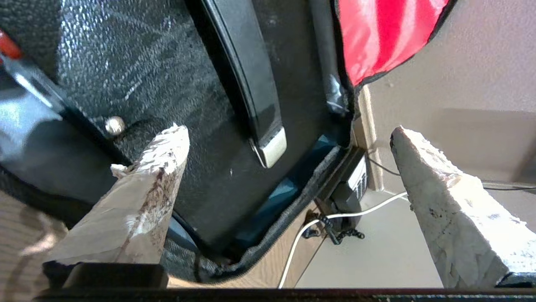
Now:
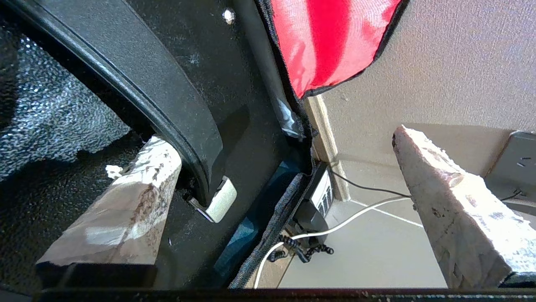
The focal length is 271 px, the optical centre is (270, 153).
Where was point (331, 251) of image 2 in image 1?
[361, 236]
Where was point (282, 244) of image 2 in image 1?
[317, 222]
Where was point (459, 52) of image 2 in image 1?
[506, 38]
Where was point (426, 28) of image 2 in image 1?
[475, 15]
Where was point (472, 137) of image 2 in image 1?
[514, 123]
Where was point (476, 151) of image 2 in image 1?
[517, 138]
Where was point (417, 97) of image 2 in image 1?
[461, 82]
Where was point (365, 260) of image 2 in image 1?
[395, 247]
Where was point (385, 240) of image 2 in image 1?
[416, 230]
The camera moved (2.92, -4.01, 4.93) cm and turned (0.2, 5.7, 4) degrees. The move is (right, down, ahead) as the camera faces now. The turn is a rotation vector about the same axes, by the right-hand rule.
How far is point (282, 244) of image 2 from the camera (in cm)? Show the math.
Same point in image 1: (317, 222)
Lens distortion: small
Without the rotation = (317, 222) rotated by (-0.2, -5.7, -4) degrees = (294, 220)
Parallax in y = 220 − 244 = -24 px
Pixels from centre = 220 − 153 = 67 px
Depth = (focal length × move down − pixels from centre × move ahead) ÷ parallax = (271 × (-4.01) − 67 × 4.93) ÷ (-24) = (-1086.71 − 330.31) ÷ (-24) = -1417.02 ÷ (-24) = 59.0 cm
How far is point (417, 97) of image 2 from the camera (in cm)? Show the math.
Same point in image 1: (461, 82)
Lens distortion: small
Without the rotation = (461, 82) rotated by (-0.2, -5.7, -4) degrees = (418, 76)
Parallax in y = 76 − 97 = -21 px
Pixels from centre = 76 − 153 = -77 px
Depth = (focal length × move down − pixels from centre × move ahead) ÷ parallax = (271 × (-4.01) − (-77) × 4.93) ÷ (-21) = (-1086.71 − (-379.61)) ÷ (-21) = -707.1 ÷ (-21) = 33.7 cm
